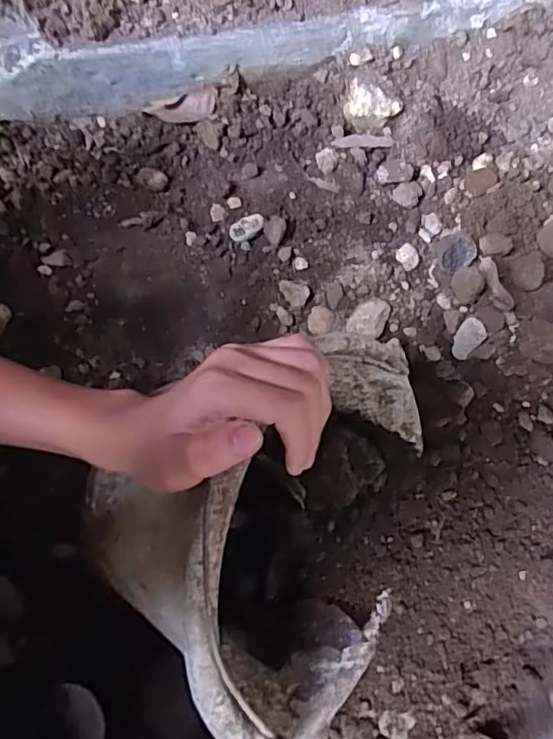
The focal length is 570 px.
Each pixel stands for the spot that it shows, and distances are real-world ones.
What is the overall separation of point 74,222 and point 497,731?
596 mm

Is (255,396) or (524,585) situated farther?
(524,585)

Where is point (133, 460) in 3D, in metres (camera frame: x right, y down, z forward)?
(-0.073, 0.046, 0.338)

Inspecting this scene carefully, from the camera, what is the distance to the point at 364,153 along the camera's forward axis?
55.0cm

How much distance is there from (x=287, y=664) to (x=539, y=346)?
12.23 inches

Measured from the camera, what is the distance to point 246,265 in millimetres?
563

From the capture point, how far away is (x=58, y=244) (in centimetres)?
61.6

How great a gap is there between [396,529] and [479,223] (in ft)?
0.939

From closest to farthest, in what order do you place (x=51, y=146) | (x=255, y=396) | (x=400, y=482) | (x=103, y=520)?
(x=255, y=396)
(x=103, y=520)
(x=400, y=482)
(x=51, y=146)

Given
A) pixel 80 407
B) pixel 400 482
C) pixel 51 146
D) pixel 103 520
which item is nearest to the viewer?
pixel 80 407

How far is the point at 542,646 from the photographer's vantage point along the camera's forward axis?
47.6cm

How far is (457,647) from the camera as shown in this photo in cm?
44.9

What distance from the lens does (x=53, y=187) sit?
24.58 inches

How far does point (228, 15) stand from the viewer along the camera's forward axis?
1.719ft

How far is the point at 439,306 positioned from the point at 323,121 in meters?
0.232

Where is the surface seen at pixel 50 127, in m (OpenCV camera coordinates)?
(-0.227, -0.258, 0.618)

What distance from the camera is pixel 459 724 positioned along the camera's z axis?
0.432m

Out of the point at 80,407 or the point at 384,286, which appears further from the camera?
the point at 384,286

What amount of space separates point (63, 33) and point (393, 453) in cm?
48.4

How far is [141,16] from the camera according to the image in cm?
53.6

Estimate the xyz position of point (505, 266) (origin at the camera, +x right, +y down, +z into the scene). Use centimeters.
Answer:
(22.2, -10.0, 50.6)

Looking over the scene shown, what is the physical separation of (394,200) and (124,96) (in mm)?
298
